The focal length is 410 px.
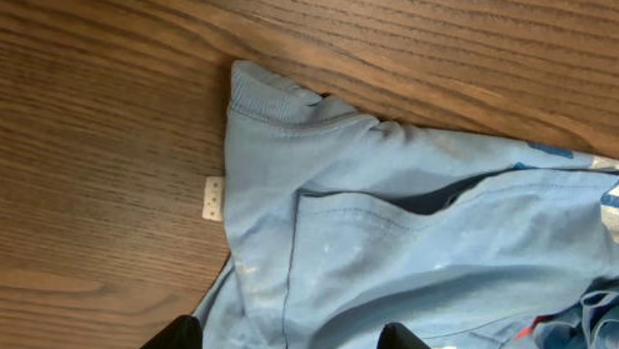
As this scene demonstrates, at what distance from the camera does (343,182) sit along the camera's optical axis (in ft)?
0.72

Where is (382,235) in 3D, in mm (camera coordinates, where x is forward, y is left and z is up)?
(232, -41, -35)

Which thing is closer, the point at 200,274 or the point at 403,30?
the point at 403,30

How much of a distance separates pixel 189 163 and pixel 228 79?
47mm

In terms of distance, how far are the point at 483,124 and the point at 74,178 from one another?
0.694 ft

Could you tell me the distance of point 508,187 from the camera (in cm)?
22.4

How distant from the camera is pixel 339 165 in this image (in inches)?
8.52

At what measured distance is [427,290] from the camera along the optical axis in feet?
0.81

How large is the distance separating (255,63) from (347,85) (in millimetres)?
45

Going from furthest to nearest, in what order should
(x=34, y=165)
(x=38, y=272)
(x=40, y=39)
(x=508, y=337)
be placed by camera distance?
1. (x=508, y=337)
2. (x=38, y=272)
3. (x=34, y=165)
4. (x=40, y=39)

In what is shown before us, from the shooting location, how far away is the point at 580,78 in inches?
8.50

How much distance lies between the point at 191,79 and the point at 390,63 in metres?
0.09

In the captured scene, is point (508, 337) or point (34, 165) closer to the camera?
point (34, 165)

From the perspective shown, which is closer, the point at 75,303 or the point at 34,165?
the point at 34,165

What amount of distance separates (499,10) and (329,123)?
93 millimetres

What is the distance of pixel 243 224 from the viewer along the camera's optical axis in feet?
0.69

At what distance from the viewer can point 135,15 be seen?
170 millimetres

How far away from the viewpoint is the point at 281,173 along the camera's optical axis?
21.2 centimetres

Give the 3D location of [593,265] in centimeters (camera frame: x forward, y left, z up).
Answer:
(24.5, -16.9, -5.5)

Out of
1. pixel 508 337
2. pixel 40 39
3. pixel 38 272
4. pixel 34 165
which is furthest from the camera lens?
pixel 508 337

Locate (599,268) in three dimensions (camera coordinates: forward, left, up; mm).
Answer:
(245, -173, -56)

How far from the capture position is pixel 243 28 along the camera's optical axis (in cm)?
17.9

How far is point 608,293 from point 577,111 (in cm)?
12.2
